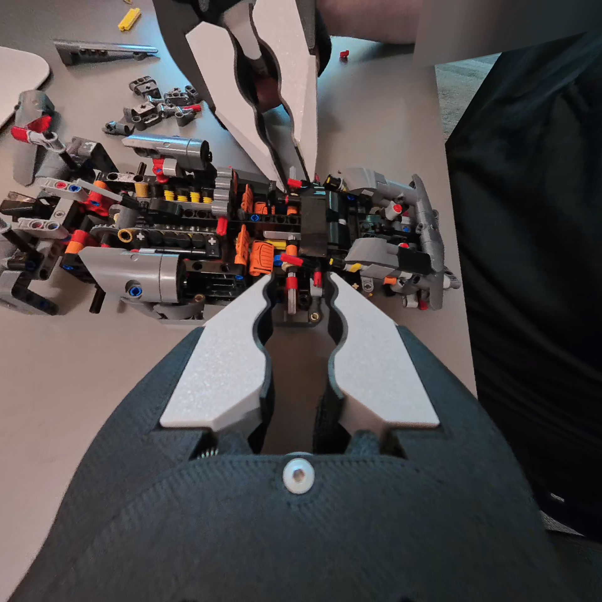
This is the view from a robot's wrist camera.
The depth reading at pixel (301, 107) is 148 mm.
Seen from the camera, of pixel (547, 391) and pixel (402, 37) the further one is pixel (402, 37).
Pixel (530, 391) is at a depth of 196 mm.
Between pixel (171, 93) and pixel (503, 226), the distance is 308 mm.
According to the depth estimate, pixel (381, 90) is 287 mm from the camera.
